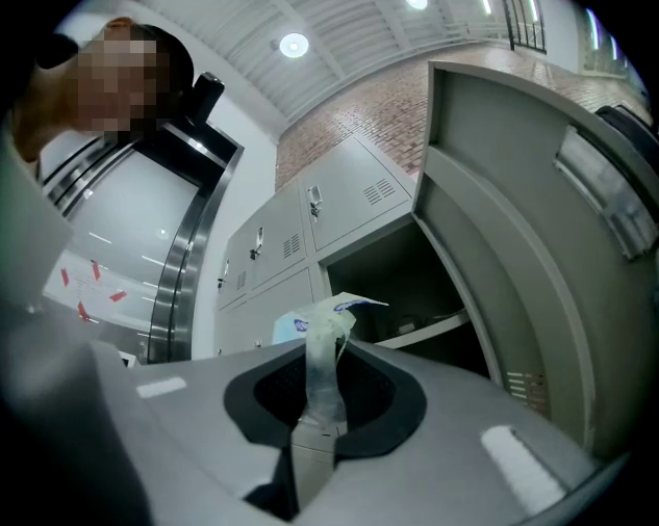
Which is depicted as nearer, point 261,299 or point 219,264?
point 261,299

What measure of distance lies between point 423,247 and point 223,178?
143.6cm

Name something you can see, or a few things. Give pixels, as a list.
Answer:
- crumpled film (326, 351)

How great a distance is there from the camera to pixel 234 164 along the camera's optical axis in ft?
3.989

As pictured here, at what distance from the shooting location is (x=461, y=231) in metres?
0.182

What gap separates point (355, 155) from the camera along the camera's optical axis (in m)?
0.458

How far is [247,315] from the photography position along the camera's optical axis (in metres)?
0.478

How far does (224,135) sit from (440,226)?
6.844 feet

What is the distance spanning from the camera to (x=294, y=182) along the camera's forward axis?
61.9 centimetres

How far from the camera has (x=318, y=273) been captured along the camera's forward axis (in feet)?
1.215

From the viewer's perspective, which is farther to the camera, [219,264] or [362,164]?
[219,264]

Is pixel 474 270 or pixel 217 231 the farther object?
pixel 217 231

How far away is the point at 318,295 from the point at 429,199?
11.59 inches

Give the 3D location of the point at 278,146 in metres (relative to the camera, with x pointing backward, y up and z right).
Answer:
(-2.535, 2.255, -0.982)

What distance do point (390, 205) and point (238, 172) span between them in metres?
1.601

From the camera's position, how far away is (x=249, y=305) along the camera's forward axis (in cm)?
49.2

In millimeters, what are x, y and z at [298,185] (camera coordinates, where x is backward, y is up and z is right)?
(-587, 312, -125)

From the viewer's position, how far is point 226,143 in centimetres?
127.8
